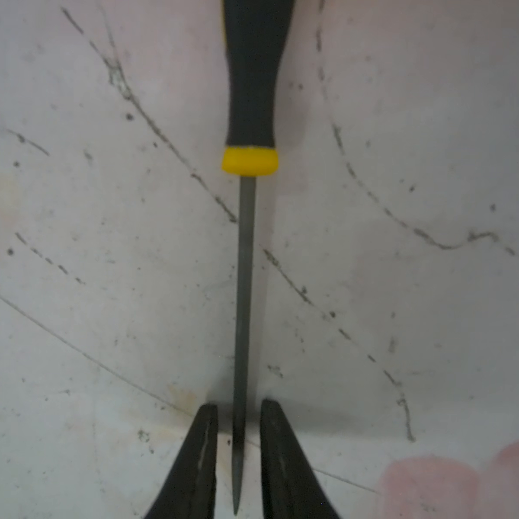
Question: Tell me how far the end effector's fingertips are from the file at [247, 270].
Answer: 0.049 m

